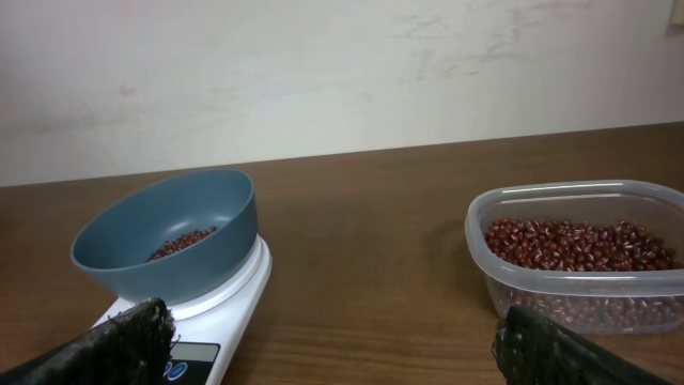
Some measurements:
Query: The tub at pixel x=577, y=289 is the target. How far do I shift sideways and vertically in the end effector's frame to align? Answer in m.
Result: right 0.147 metres / down 0.072 metres
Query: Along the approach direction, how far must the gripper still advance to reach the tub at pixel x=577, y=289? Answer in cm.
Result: 9.8 centimetres
